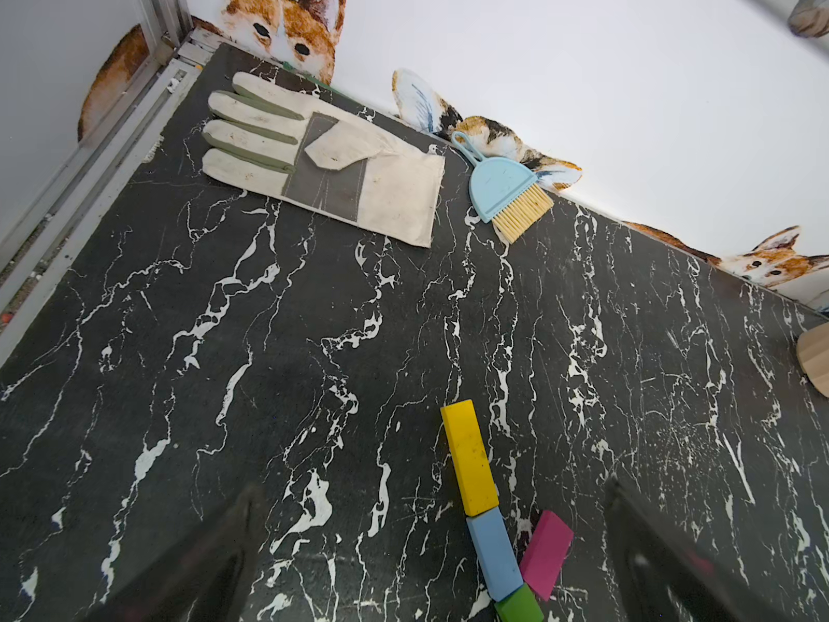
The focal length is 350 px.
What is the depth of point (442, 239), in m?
0.412
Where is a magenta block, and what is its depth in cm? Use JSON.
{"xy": [545, 554], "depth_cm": 31.3}
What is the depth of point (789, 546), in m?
0.433
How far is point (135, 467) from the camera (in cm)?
25.2
